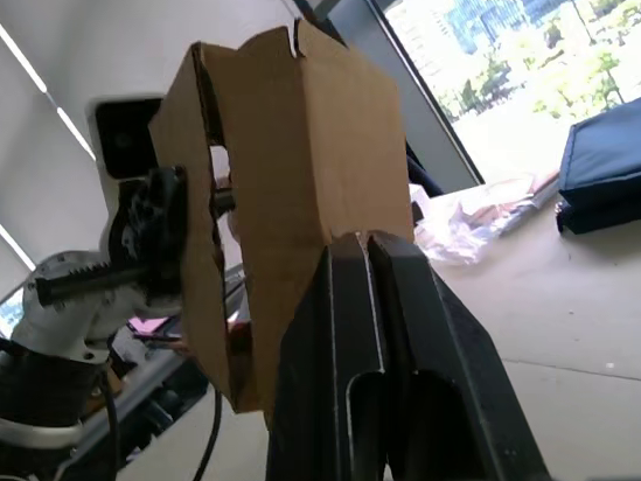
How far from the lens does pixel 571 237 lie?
473 millimetres

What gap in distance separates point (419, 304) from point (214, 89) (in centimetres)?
8.0

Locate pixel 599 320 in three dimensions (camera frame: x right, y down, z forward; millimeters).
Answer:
(214, 61, 343)

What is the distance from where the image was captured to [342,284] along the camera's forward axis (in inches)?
2.85

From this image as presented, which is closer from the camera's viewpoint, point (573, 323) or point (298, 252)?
point (298, 252)

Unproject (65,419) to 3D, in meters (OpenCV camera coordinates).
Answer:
(-0.158, 0.112, 0.290)

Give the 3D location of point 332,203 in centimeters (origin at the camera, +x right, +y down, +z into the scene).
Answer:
(0.3, -0.8, 10.8)

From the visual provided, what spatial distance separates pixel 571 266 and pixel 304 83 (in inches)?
16.46

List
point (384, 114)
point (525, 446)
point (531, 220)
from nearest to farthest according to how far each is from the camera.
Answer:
point (525, 446)
point (384, 114)
point (531, 220)

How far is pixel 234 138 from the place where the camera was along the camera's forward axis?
4.50 inches

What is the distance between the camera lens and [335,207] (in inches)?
4.30

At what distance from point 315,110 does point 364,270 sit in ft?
0.144

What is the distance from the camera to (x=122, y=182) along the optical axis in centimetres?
23.1

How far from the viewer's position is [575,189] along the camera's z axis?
16.73 inches

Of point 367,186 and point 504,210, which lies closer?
point 367,186

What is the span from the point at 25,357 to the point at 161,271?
140mm

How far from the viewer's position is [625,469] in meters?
0.238

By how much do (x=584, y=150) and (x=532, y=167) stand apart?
13.9 cm

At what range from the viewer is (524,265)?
48.6cm

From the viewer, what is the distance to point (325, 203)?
0.105 m

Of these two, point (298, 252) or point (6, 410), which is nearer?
point (298, 252)

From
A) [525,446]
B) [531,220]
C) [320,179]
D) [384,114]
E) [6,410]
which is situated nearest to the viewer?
[525,446]
